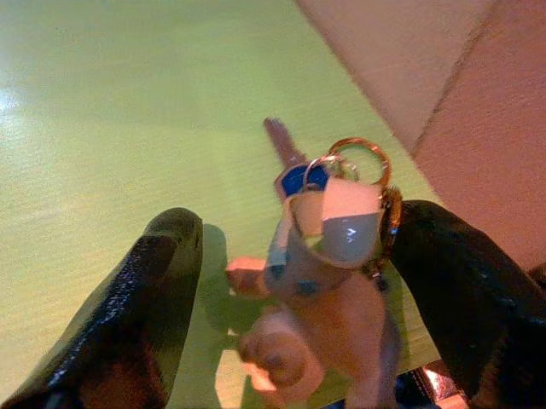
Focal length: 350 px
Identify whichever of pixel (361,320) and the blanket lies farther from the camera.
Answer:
This photo doesn't show any blanket.
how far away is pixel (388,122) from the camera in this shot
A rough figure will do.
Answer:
around 15cm
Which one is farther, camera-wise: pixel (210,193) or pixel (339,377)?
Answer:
pixel (210,193)
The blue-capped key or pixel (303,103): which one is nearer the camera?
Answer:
the blue-capped key
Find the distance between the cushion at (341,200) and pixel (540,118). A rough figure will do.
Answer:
I can't find the cushion in this picture.
